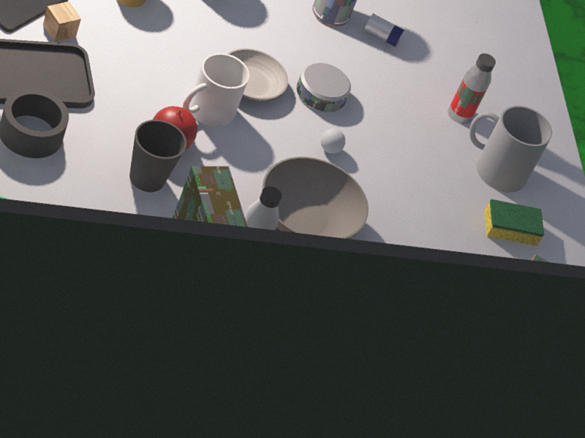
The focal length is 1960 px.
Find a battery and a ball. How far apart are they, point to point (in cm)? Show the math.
Battery: at (384, 30), depth ≈ 330.4 cm
Ball: at (333, 141), depth ≈ 308.3 cm
Offset in the image plane ≈ 21.6 cm
Depth offset = 330.4 - 308.3 = 22.1 cm
Straight-line distance = sqrt(offset in the image plane^2 + depth offset^2) = sqrt(21.6^2 + 22.1^2) = 30.9 cm
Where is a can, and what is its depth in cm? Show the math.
Position in the image: (323, 87)
Opposite edges: (299, 77), (347, 97)
Span in pixels = sqrt((347 - 299)^2 + (97 - 77)^2) = 52 px
True span ≈ 8.4 cm
Distance from the camera = focal length * true span / span in pixels = 1960 * 8.4 / 52 = 316.6 cm
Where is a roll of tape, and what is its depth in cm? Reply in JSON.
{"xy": [38, 109], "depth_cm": 296.7}
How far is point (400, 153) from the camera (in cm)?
315.7
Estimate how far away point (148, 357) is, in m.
2.42
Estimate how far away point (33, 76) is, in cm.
303.1
